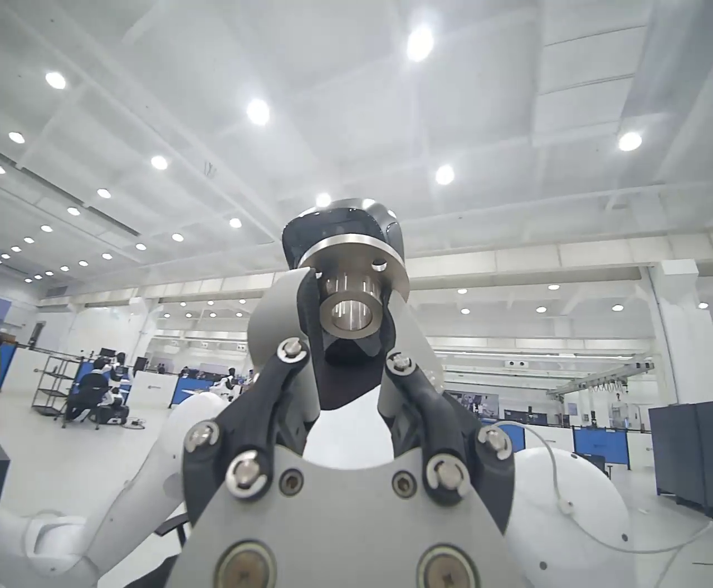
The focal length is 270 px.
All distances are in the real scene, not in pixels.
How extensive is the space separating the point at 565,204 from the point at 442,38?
272.7cm

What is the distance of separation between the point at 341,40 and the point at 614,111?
2.897m

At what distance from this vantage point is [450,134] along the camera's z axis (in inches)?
118.31

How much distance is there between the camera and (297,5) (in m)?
2.163

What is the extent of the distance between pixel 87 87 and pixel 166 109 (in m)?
1.005

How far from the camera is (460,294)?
17.798 ft

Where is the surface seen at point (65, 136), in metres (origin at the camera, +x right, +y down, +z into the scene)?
(-4.032, -2.314, 3.418)

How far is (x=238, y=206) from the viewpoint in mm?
4231

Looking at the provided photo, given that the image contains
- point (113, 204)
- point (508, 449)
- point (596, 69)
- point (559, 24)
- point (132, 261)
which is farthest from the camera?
point (132, 261)

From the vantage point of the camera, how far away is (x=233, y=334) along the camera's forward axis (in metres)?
6.319

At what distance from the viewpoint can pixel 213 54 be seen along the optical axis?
252.0 cm

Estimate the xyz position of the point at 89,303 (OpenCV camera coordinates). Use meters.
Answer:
(-6.245, 0.146, 6.128)

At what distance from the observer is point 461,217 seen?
12.943ft

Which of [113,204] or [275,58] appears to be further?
[113,204]

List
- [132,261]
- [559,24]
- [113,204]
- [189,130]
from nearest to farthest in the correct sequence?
1. [559,24]
2. [189,130]
3. [113,204]
4. [132,261]

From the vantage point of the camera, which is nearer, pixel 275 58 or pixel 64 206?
pixel 275 58

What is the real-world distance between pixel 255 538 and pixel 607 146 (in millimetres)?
4478

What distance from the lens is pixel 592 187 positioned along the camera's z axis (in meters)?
3.285

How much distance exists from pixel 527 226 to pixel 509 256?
649 millimetres

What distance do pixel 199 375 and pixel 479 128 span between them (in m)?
6.895

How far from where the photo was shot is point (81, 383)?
12.305 feet

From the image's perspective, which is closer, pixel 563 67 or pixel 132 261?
pixel 563 67

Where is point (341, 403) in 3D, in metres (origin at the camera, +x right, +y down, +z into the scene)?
(-0.007, 0.124, 0.309)
